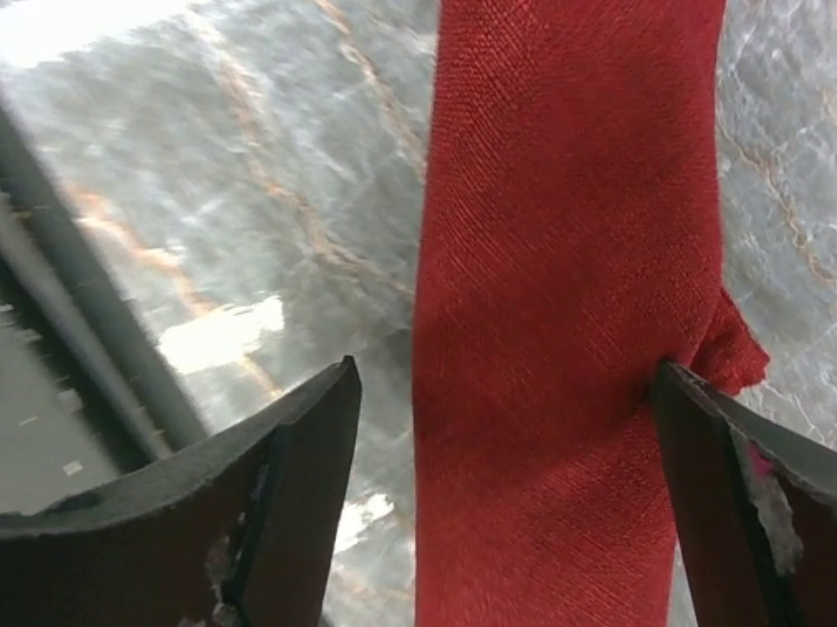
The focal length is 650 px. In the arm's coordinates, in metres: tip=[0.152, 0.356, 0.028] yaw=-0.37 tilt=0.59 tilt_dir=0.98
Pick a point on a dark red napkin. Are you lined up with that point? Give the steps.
Dark red napkin: pixel (550, 305)
Where the gripper would land: (504, 378)
Error right in the picture ~ 0.010 m
Error up in the picture ~ 0.018 m
Picture right, in the arm's axes = (cos(yaw), sin(yaw)) = (cos(-0.37), sin(-0.37)) = (0.932, -0.362)
Picture up, in the arm's axes = (-sin(yaw), cos(yaw)) = (0.362, 0.932)
Move = error right * picture right + error up * picture up = 0.010 * (0.932, -0.362) + 0.018 * (0.362, 0.932) = (0.016, 0.013) m
Target = tip + move = (0.152, 0.356) + (0.016, 0.013) = (0.168, 0.369) m
Distance to move = sqrt(0.016**2 + 0.013**2) = 0.021 m
Lined up (within 0.02 m)? 0.021 >= 0.02, so no
